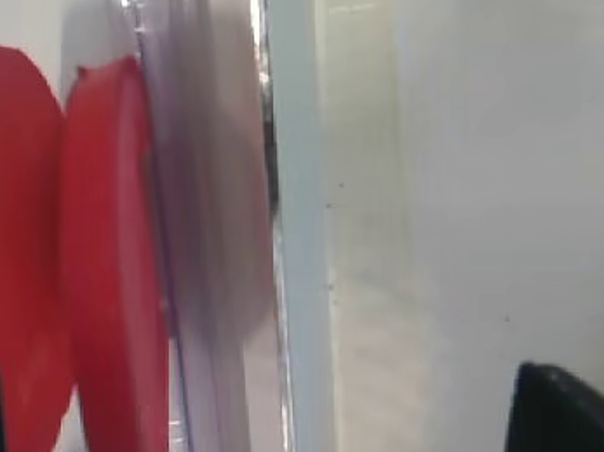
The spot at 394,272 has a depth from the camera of 20 centimeters.
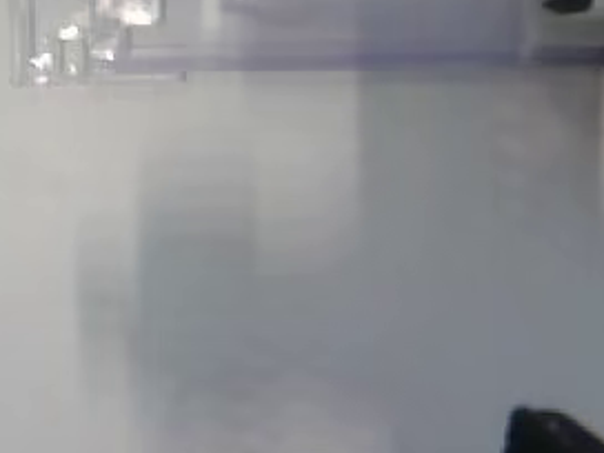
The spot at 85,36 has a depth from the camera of 23 centimeters.
